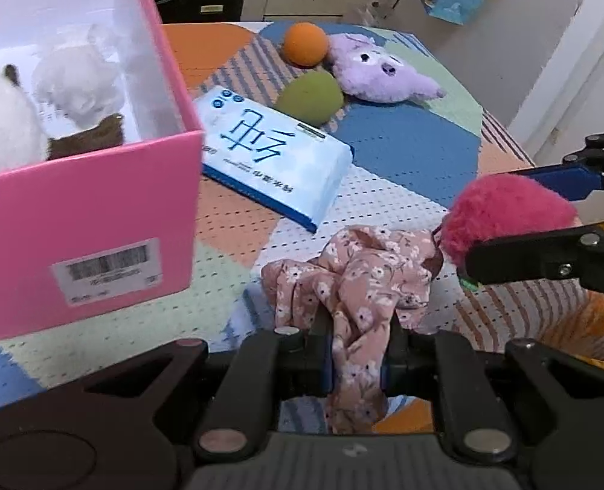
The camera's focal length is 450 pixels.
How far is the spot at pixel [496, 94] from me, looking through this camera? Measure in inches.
Roughly 34.7 inches.
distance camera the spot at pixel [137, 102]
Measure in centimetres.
Close to 27.6 centimetres.
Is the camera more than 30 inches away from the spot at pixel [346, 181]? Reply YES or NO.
NO.
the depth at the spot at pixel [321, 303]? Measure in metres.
It's 0.139 metres away.
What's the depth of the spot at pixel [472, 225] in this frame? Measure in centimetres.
16.8 centimetres from the camera.
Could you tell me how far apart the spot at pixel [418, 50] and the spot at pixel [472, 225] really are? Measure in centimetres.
Roughly 39.2 centimetres in a straight line.
